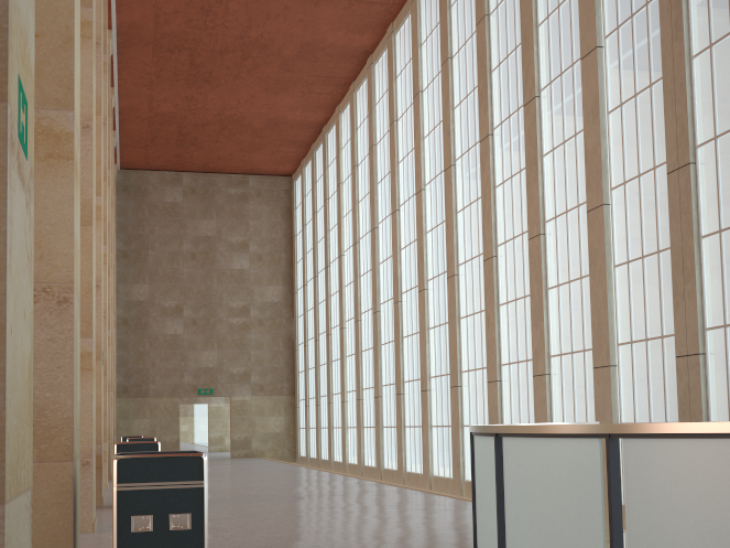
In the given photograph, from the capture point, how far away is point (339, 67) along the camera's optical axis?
43.3 m

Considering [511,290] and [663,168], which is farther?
[511,290]

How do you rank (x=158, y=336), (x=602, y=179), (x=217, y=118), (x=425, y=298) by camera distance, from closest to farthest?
(x=602, y=179)
(x=425, y=298)
(x=217, y=118)
(x=158, y=336)

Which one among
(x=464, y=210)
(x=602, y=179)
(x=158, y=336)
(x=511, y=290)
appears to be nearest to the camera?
(x=602, y=179)

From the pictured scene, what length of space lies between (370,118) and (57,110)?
3060 cm

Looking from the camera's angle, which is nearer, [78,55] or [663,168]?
[78,55]

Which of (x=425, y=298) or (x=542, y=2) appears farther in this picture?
(x=425, y=298)

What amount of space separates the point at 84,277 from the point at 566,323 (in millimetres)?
11240

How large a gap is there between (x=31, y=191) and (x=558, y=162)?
61.8 feet

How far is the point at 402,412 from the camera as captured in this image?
1429 inches

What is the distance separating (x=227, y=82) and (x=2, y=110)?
4065 cm

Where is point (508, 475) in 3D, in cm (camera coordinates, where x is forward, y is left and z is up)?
(1007, -150, -211)

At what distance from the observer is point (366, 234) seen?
140 ft

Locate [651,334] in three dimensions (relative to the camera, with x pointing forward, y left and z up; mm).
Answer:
(19323, -5720, -1210)

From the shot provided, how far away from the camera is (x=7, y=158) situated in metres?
5.12

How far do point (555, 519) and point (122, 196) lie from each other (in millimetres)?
53027

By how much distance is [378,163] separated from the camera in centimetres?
4096

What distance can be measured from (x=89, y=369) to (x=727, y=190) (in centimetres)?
1178

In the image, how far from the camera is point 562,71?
23.7 m

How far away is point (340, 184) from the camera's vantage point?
47451 mm

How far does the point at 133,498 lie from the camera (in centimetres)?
1085

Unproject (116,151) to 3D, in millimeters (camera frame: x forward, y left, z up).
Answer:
(55384, 13889, 6777)

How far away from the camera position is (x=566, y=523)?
342 inches
